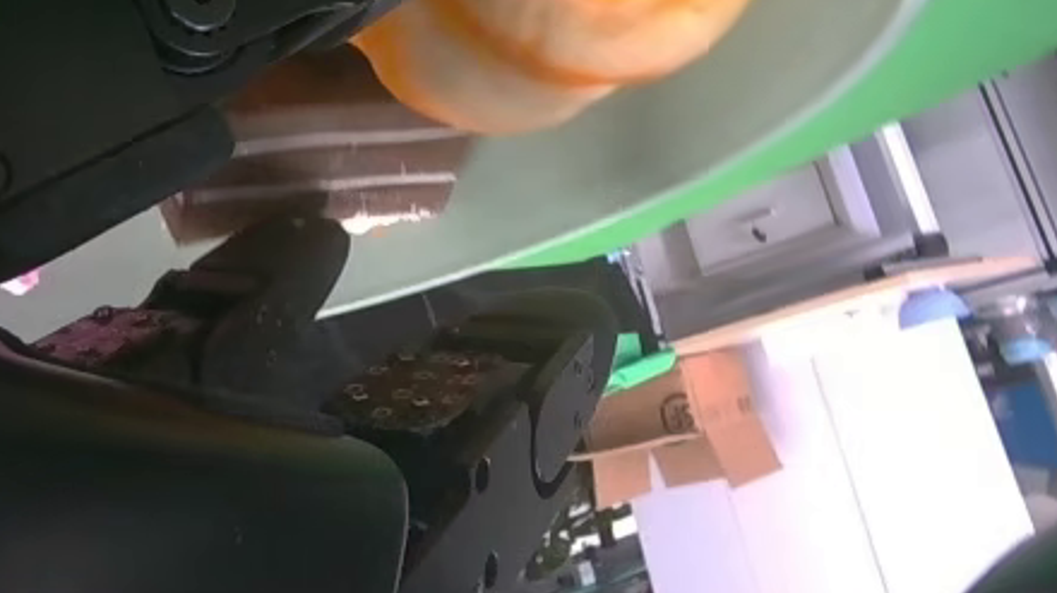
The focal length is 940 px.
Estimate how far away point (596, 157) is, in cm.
20.1
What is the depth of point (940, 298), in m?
2.10
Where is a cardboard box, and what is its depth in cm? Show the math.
Location: (693, 423)
Endpoints: (589, 462), (755, 406)
Apparent span = √((755 - 589)² + (462 - 406)²) = 175 px
Actual span ≈ 48.0 cm
Distance from the camera = focal length · actual span / apparent span = 940 · 48.0 / 175 = 257.8 cm
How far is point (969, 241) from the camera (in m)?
2.19
